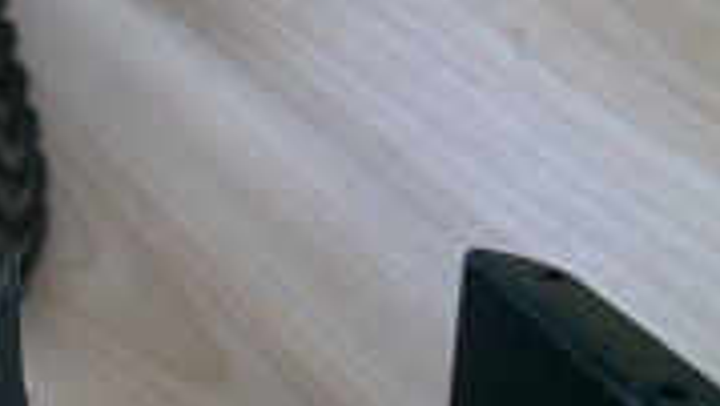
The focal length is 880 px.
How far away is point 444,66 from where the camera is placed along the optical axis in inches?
8.14

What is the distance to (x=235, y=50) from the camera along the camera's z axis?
19.7cm

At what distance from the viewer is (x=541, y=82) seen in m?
0.21

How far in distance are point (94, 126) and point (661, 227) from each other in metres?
0.13

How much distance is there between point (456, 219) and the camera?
0.651 feet

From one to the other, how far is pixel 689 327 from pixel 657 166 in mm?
36

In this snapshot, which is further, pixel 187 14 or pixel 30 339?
pixel 187 14

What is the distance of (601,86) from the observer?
0.701 feet

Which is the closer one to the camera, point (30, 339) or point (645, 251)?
point (30, 339)

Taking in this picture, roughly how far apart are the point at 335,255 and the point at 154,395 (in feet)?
0.16

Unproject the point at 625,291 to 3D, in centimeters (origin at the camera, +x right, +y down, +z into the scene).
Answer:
(5.5, 1.9, 20.3)

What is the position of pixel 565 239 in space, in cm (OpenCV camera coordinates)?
(4.3, 0.8, 20.3)

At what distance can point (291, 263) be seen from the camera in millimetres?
188

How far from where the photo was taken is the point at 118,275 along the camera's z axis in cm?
17.9

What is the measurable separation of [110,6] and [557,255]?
11.3 centimetres

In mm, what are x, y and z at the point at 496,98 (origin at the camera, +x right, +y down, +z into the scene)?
(29, -23, 207)

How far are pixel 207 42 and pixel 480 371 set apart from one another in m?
0.12

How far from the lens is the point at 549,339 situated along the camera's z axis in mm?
88

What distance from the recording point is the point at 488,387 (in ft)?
0.33

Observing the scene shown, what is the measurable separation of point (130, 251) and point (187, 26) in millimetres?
53
